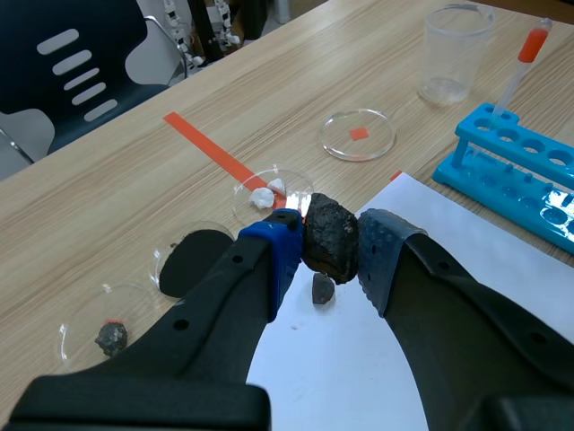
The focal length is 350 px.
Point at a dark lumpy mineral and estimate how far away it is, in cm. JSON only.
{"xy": [332, 226], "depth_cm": 15.0}
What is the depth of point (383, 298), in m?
0.128
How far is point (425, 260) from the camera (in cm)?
10.2
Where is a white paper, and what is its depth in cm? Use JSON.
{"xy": [332, 367], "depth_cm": 27.9}
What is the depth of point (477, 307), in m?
0.081
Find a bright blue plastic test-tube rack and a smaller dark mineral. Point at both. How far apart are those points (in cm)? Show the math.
Bright blue plastic test-tube rack: at (536, 204), depth ≈ 33.1 cm
Smaller dark mineral: at (112, 337), depth ≈ 30.7 cm
Gap in the image plane ≈ 40.7 cm
Depth gap = 33.1 − 30.7 = 2.4 cm
Total distance = √(gap in the image plane² + depth gap²) = √(40.7² + 2.4²) = 40.8 cm
